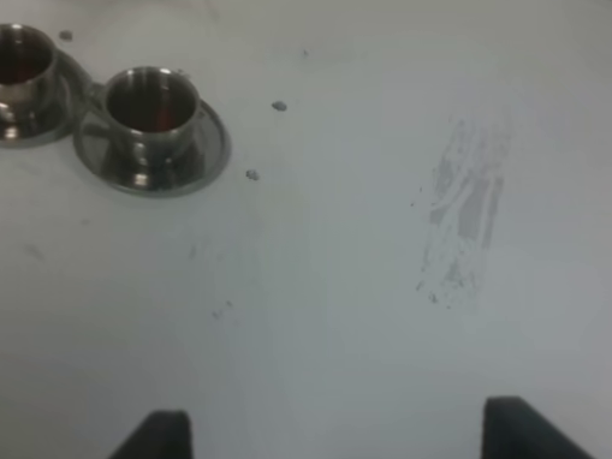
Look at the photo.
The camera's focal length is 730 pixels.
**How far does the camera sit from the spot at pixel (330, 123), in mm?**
516 millimetres

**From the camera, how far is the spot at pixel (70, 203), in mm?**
436 millimetres

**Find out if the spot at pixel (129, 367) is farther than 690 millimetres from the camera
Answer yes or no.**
No

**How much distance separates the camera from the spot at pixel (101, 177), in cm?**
44.4 centimetres

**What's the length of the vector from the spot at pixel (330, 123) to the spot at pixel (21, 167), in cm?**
20.4 centimetres

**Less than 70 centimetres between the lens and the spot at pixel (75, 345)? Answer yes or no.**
Yes

